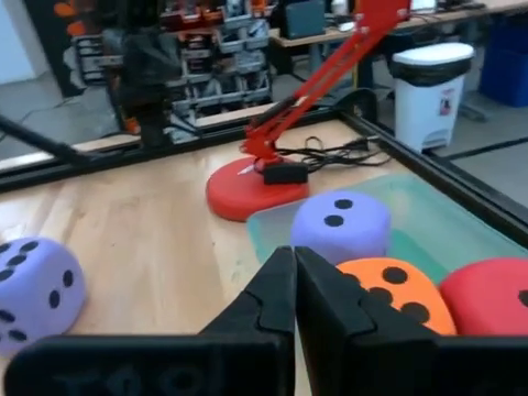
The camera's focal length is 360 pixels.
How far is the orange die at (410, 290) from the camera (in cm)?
22.7
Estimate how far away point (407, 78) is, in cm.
202.5
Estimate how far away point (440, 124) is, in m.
2.164
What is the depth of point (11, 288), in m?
0.291
